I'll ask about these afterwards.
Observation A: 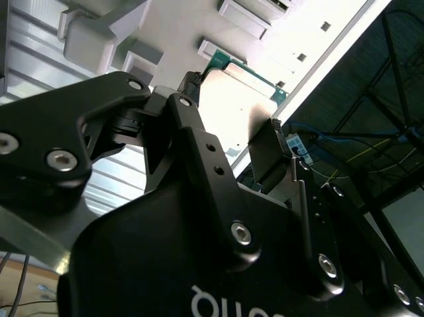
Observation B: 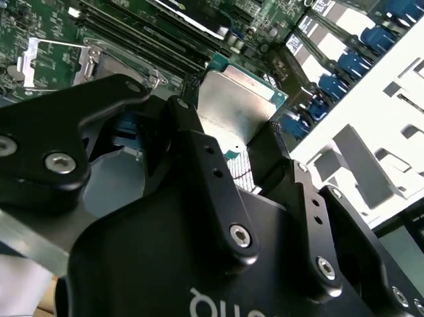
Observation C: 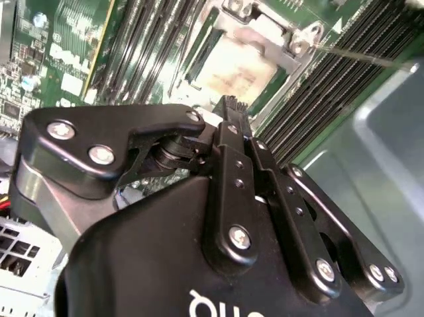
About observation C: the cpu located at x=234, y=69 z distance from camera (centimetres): 17.2
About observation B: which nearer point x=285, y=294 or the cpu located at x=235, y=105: point x=285, y=294
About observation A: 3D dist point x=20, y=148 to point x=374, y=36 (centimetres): 128.2
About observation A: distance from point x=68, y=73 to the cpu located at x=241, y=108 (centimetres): 28.4
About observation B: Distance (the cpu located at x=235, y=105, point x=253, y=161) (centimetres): 3.4
